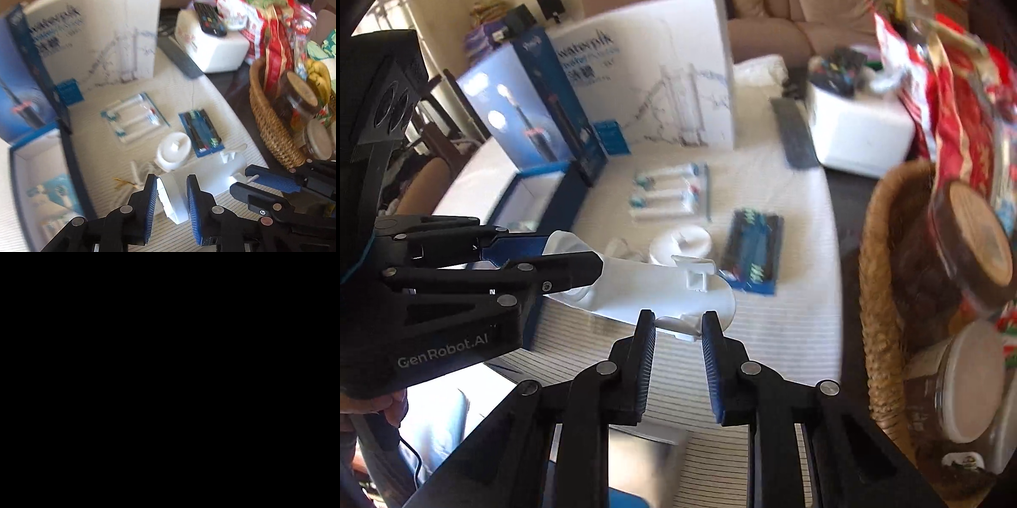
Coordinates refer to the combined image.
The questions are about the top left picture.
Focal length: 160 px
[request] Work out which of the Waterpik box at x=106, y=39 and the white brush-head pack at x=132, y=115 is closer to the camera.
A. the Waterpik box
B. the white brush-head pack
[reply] A
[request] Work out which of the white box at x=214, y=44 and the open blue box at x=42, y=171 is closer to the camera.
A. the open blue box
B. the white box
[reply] A
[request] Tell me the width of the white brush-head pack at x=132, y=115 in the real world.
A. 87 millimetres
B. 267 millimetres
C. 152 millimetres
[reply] A
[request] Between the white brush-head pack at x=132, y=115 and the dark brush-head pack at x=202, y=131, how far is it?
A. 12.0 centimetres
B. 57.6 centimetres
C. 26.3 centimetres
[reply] A
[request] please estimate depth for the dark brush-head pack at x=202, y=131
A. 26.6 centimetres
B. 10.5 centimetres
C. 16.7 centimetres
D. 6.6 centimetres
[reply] A
